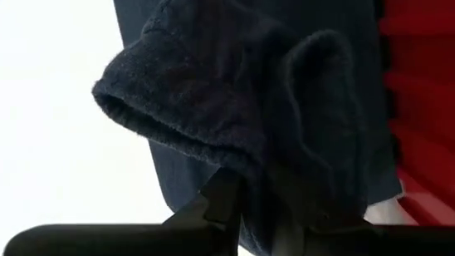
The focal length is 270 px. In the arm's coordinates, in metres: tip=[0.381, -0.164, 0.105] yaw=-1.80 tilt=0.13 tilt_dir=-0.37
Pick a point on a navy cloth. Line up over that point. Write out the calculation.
Navy cloth: pixel (260, 173)
Where the gripper would land: (233, 116)
Offset right in the image ≈ 0.002 m
Offset up in the image ≈ 0.006 m (as if seen from straight overhead; perspective puts the point's pixel below the landing spot)
Image right, in the arm's axes = (cos(yaw), sin(yaw)) = (cos(-1.80), sin(-1.80)) = (-0.227, -0.974)
Image up, in the arm's axes = (-sin(yaw), cos(yaw)) = (0.974, -0.227)
Move = offset right * image right + offset up * image up = 0.002 * (-0.227, -0.974) + 0.006 * (0.974, -0.227) = (0.005, -0.003) m
New position = tip + move = (0.381, -0.164) + (0.005, -0.003) = (0.386, -0.167) m
Length of the move = sqrt(0.005^2 + (-0.003)^2) = 0.006 m
Lined up before moving (within 0.02 m)? 0.006 < 0.02, so yes
